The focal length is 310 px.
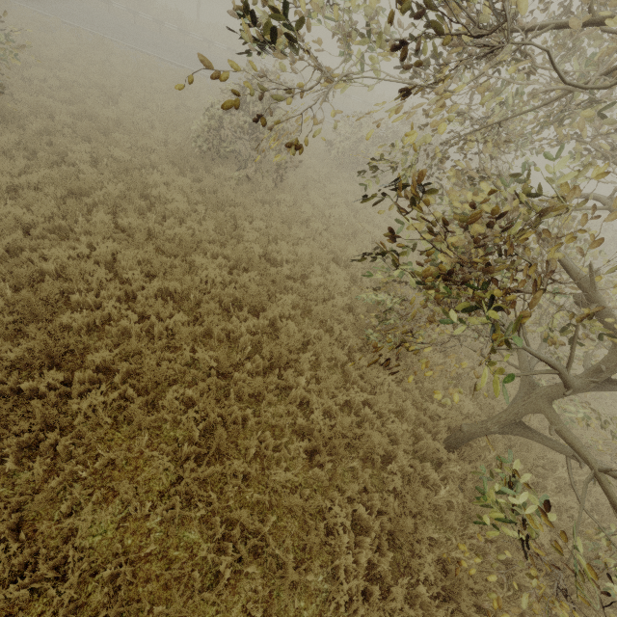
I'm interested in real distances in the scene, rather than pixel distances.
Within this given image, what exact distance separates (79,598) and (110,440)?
1.88m

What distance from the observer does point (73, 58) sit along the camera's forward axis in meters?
15.2

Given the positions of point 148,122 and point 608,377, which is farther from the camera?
point 148,122

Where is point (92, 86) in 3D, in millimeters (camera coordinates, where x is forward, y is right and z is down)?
(13719, -9625, -9882)

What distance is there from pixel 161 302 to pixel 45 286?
200 centimetres

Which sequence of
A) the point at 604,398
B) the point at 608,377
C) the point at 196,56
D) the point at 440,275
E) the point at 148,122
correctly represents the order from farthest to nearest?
the point at 196,56, the point at 148,122, the point at 604,398, the point at 608,377, the point at 440,275

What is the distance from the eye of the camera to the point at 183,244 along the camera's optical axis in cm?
775

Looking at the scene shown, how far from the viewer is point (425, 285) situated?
2832 millimetres

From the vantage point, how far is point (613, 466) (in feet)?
22.8

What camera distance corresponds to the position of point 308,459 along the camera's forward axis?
5.61 metres

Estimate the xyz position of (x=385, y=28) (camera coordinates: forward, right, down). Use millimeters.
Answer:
(3109, 772, -2823)

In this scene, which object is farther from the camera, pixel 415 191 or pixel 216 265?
pixel 216 265

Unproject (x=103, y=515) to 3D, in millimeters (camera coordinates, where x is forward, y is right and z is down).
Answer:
(4172, -2770, 2796)

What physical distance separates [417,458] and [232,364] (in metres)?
4.24

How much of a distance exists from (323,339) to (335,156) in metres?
11.3

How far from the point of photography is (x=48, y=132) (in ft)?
33.0

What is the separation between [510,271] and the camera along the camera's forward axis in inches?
116

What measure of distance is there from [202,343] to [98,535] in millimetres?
3434

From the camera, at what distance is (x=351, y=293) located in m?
8.62

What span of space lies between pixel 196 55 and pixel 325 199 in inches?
771

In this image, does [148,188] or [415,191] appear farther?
[148,188]

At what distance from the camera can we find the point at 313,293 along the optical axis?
8.63 meters

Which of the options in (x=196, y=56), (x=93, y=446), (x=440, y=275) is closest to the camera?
(x=440, y=275)
